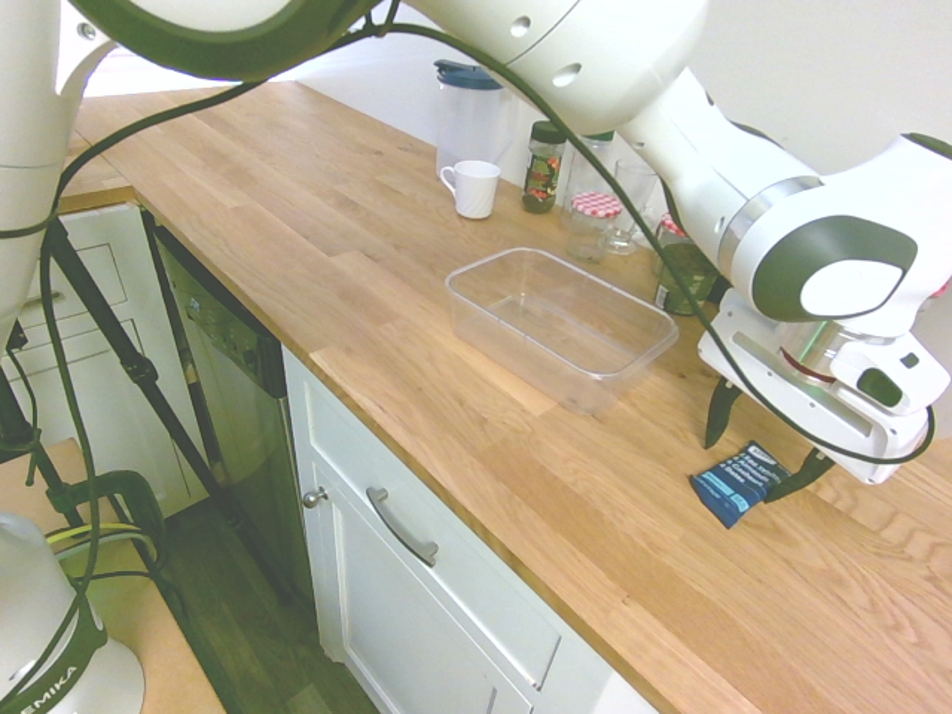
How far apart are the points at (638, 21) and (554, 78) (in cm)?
4.1
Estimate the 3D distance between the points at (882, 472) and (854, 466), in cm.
2.3
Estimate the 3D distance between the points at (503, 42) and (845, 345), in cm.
35.9
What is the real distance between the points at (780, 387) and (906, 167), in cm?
21.6
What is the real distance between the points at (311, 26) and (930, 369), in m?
0.498
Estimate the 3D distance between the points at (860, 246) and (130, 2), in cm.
39.3
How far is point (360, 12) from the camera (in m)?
0.197
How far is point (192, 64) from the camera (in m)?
0.179
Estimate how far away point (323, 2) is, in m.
0.177
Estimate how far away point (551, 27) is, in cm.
24.9
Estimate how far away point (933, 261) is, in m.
0.398
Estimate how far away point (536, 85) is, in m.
0.275
